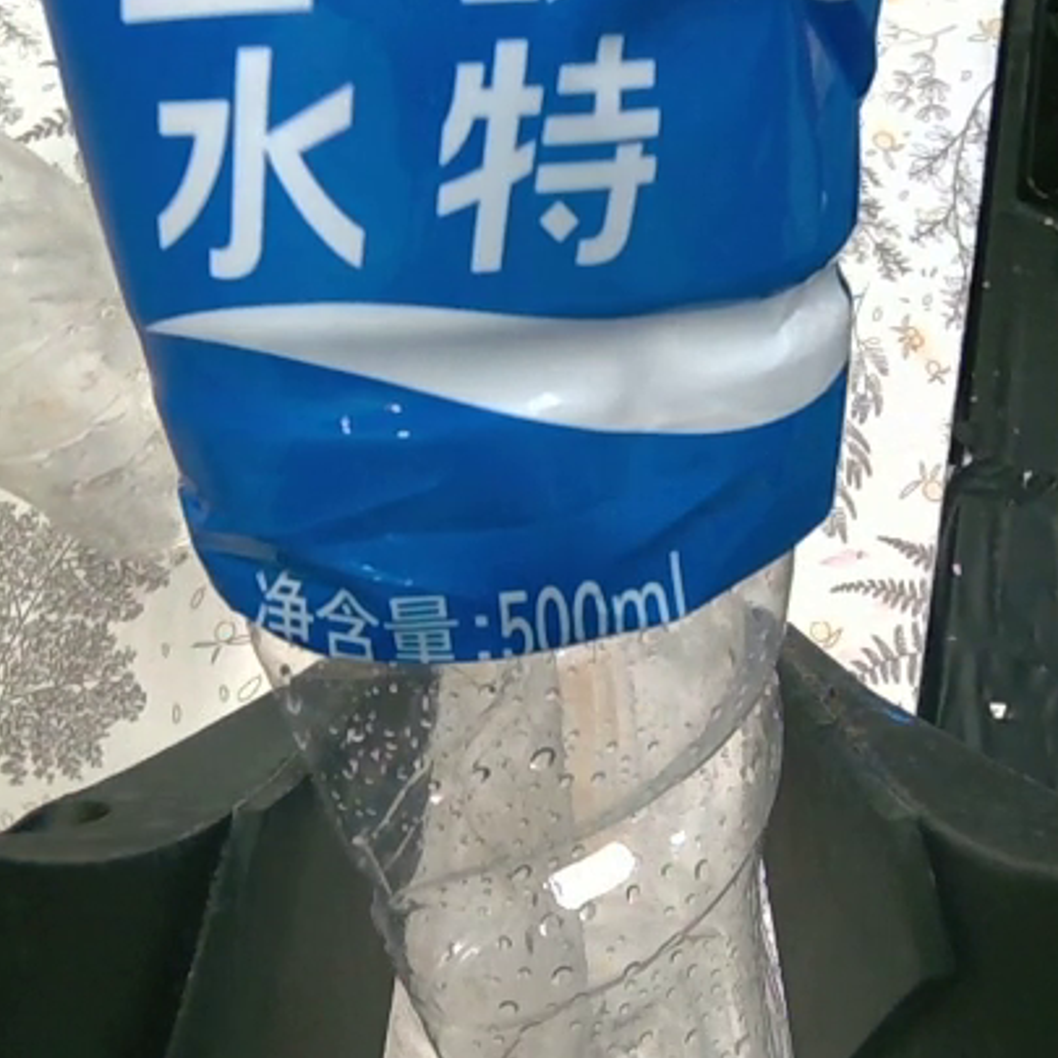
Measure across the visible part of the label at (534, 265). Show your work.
Actual size ≈ 4.7 cm
Edge pixels: (118, 265), (829, 265)
Size in the image = 829 - 118 = 711 px
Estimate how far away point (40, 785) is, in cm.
31.4
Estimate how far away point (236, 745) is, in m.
0.093
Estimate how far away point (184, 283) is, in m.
0.061
